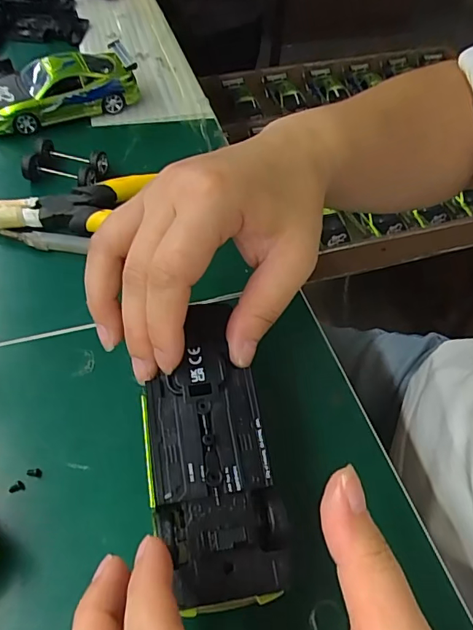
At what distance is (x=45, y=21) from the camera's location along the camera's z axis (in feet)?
1.613

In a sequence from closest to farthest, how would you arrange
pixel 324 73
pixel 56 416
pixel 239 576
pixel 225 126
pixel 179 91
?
pixel 239 576, pixel 56 416, pixel 179 91, pixel 225 126, pixel 324 73

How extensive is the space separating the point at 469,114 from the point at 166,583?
0.322 metres

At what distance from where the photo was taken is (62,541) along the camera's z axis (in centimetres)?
22.0

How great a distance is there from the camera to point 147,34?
500 mm

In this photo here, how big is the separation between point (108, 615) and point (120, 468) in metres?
0.095

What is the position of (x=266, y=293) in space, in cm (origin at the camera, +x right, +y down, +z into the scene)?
(1.3, -1.0, 22.0)

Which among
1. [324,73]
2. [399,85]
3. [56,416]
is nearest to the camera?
[56,416]

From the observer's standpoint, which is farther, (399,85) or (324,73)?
(324,73)

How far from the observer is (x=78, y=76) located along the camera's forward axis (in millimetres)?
381

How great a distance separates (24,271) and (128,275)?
0.467 feet

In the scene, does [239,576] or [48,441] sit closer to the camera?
[239,576]

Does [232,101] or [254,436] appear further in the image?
[232,101]

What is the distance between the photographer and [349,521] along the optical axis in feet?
0.502

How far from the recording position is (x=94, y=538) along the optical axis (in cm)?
22.1

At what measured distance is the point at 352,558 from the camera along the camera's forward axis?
0.490ft

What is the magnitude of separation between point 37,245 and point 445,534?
12.63 inches

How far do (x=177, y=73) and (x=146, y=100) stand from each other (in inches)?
2.31

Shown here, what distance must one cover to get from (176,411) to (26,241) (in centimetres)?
18.5

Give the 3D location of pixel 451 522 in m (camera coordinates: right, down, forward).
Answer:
(0.134, 0.130, 0.302)

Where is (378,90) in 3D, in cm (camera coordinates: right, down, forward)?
(9.2, -14.7, 31.8)

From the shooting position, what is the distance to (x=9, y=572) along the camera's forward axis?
209 millimetres

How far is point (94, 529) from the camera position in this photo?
0.732ft
